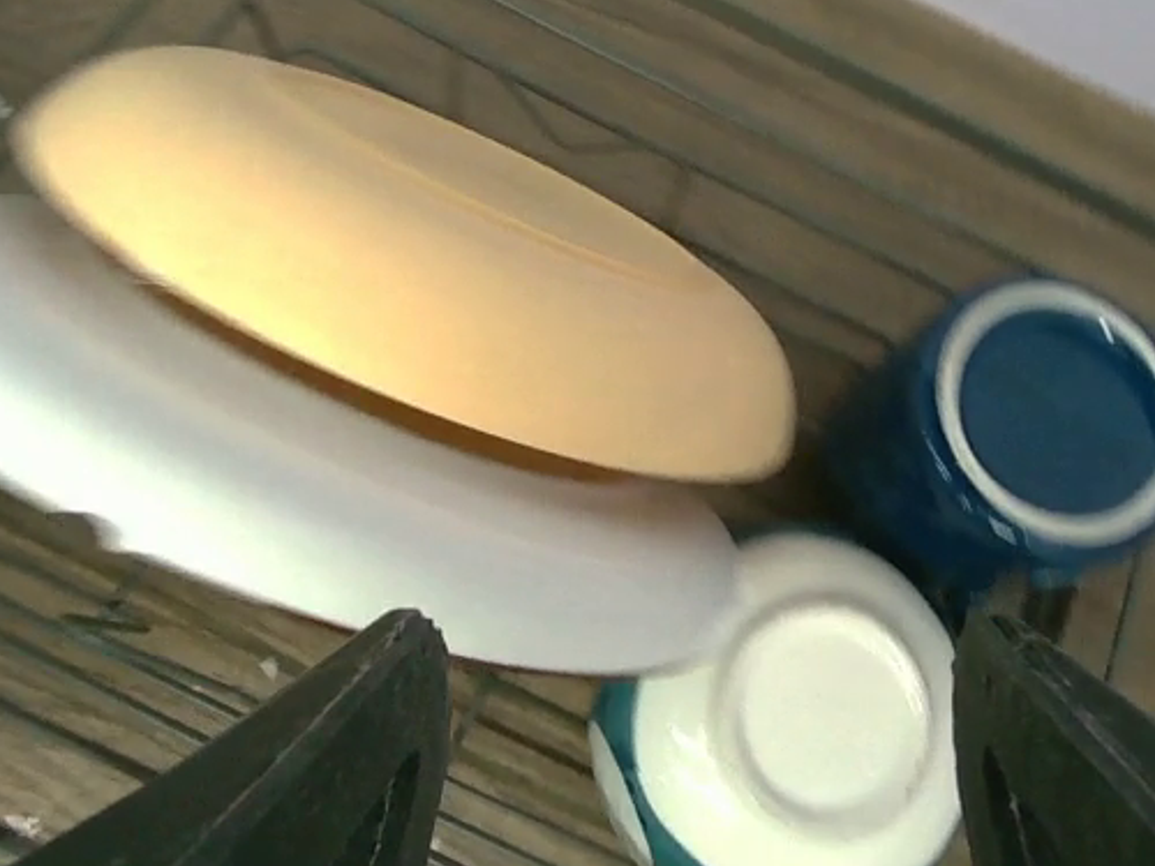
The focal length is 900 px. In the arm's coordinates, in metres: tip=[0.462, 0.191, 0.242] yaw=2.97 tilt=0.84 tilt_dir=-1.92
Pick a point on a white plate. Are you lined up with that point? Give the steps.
White plate: pixel (100, 405)
Where the gripper would land if it went straight down: (630, 680)
Gap right in the picture ≈ -0.079 m
Gap up in the picture ≈ 0.034 m
Picture right, in the arm's axes = (cos(yaw), sin(yaw)) = (cos(2.97), sin(2.97)) = (-0.985, 0.171)
Picture up, in the arm's axes = (-sin(yaw), cos(yaw)) = (-0.171, -0.985)
Move = gap right * picture right + gap up * picture up = -0.079 * (-0.985, 0.171) + 0.034 * (-0.171, -0.985) = (0.072, -0.047) m
New position = tip + move = (0.462, 0.191) + (0.072, -0.047) = (0.534, 0.144) m
Distance to move = sqrt(0.072^2 + (-0.047)^2) = 0.086 m
Lined up (within 0.02 m)? 0.086 >= 0.02, so no
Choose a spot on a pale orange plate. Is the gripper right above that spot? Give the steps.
Pale orange plate: pixel (382, 243)
Where the gripper would land if it went straight down: (630, 680)
Gap right in the picture ≈ -0.048 m
Gap up in the picture ≈ 0.070 m
Picture right, in the arm's axes = (cos(yaw), sin(yaw)) = (cos(2.97), sin(2.97)) = (-0.985, 0.171)
Picture up, in the arm's axes = (-sin(yaw), cos(yaw)) = (-0.171, -0.985)
Move = gap right * picture right + gap up * picture up = -0.048 * (-0.985, 0.171) + 0.070 * (-0.171, -0.985) = (0.035, -0.077) m
New position = tip + move = (0.462, 0.191) + (0.035, -0.077) = (0.497, 0.114) m
Distance to move = sqrt(0.035^2 + (-0.077)^2) = 0.085 m
Lined up (within 0.02 m)? 0.085 >= 0.02, so no
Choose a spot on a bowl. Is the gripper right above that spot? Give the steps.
Bowl: pixel (781, 763)
Where the gripper would land if it went straight down: (630, 680)
Gap right in the picture ≈ 0.048 m
Gap up in the picture ≈ -0.017 m
Picture right, in the arm's axes = (cos(yaw), sin(yaw)) = (cos(2.97), sin(2.97)) = (-0.985, 0.171)
Picture up, in the arm's axes = (-sin(yaw), cos(yaw)) = (-0.171, -0.985)
Move = gap right * picture right + gap up * picture up = 0.048 * (-0.985, 0.171) + (-0.017) * (-0.171, -0.985) = (-0.044, 0.025) m
New position = tip + move = (0.462, 0.191) + (-0.044, 0.025) = (0.418, 0.216) m
Distance to move = sqrt((-0.044)^2 + 0.025^2) = 0.051 m
Lined up (within 0.02 m)? 0.051 >= 0.02, so no
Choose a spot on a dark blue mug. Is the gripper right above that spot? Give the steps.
Dark blue mug: pixel (1024, 439)
Where the gripper would land if it went straight down: (630, 680)
Gap right in the picture ≈ 0.108 m
Gap up in the picture ≈ 0.061 m
Picture right, in the arm's axes = (cos(yaw), sin(yaw)) = (cos(2.97), sin(2.97)) = (-0.985, 0.171)
Picture up, in the arm's axes = (-sin(yaw), cos(yaw)) = (-0.171, -0.985)
Move = gap right * picture right + gap up * picture up = 0.108 * (-0.985, 0.171) + 0.061 * (-0.171, -0.985) = (-0.117, -0.042) m
New position = tip + move = (0.462, 0.191) + (-0.117, -0.042) = (0.345, 0.149) m
Distance to move = sqrt((-0.117)^2 + (-0.042)^2) = 0.124 m
Lined up (within 0.02 m)? 0.124 >= 0.02, so no
